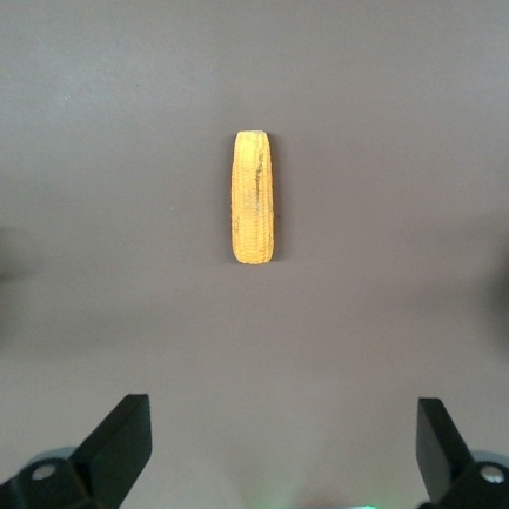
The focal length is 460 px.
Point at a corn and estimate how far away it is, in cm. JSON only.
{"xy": [253, 195], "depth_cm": 51.4}
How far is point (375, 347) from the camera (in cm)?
61.0
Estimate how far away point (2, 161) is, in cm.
54.5
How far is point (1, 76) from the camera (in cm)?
52.2
